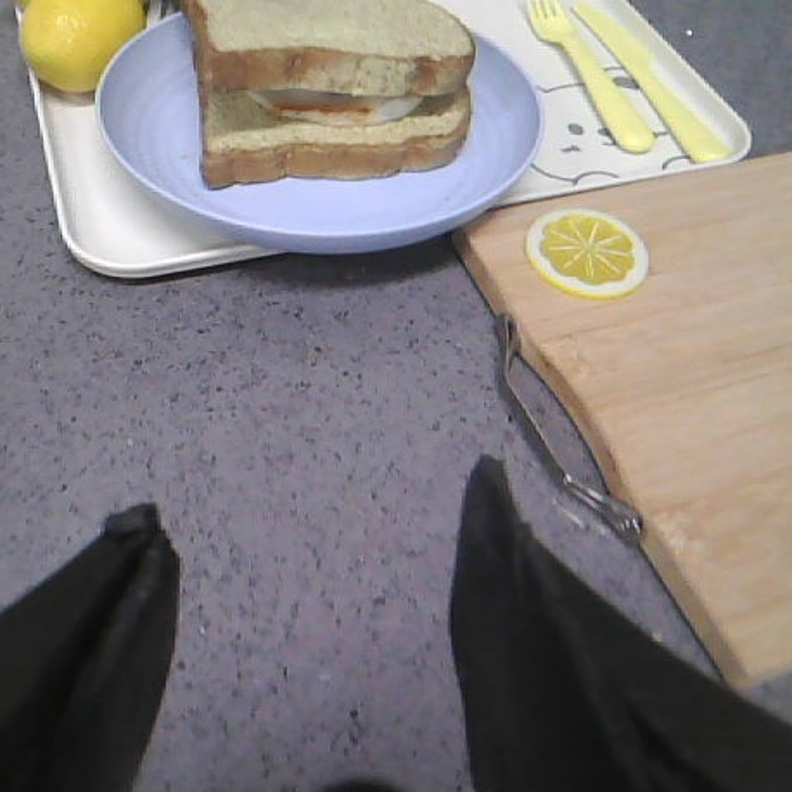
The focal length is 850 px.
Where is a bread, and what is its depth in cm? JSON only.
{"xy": [351, 47], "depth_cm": 39.3}
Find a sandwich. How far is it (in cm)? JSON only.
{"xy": [317, 87], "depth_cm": 39.5}
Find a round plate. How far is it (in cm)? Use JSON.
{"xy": [147, 108], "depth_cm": 45.3}
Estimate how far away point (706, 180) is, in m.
0.448
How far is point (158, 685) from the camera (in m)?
0.110
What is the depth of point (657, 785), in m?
0.068
